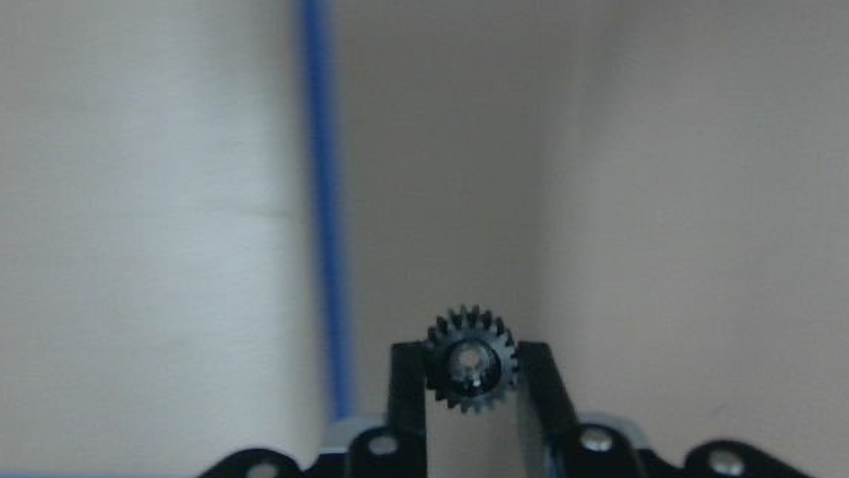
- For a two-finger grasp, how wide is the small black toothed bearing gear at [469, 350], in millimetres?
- Approx. 20 mm.
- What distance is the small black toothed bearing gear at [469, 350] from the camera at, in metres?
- Approx. 0.155 m.
